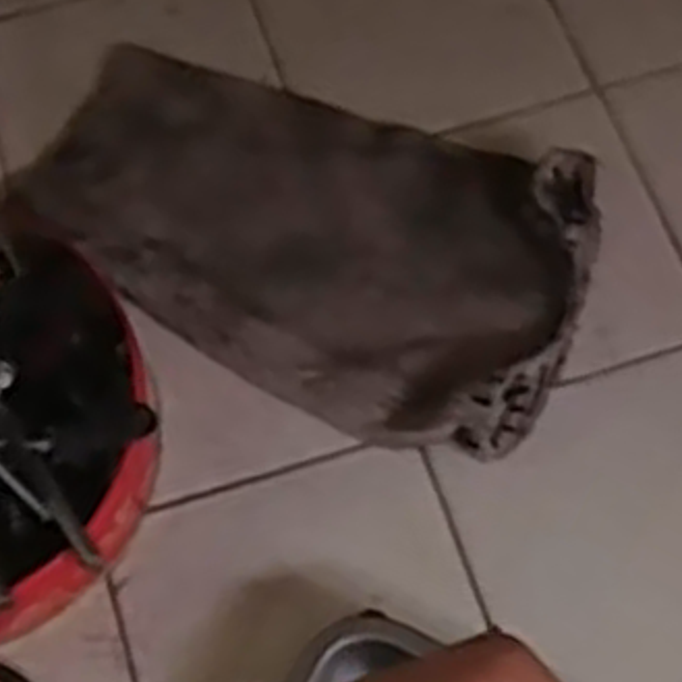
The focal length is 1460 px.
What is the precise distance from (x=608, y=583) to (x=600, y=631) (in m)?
0.028

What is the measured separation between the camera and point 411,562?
0.848 meters

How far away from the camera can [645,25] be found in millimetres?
1004

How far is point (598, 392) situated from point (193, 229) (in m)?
0.277

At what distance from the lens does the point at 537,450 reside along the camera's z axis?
0.868 meters

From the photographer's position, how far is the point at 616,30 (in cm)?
100.8

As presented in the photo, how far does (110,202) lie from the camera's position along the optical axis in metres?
0.945

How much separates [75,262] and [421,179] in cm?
22.8

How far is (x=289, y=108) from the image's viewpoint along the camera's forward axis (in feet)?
3.166

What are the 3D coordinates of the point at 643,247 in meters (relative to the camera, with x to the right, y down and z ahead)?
(0.193, -0.060, 0.932)

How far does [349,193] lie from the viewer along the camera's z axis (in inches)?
37.06

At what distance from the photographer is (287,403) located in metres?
0.883

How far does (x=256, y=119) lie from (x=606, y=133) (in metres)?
0.233

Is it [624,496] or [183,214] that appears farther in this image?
[183,214]

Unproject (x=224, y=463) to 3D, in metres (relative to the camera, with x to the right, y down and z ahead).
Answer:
(-0.070, 0.073, 0.875)

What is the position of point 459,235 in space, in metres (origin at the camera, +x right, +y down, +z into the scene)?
(0.075, -0.067, 0.925)

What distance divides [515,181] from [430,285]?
0.289 feet

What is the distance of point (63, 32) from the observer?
1.035 meters

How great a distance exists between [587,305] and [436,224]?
0.109 meters
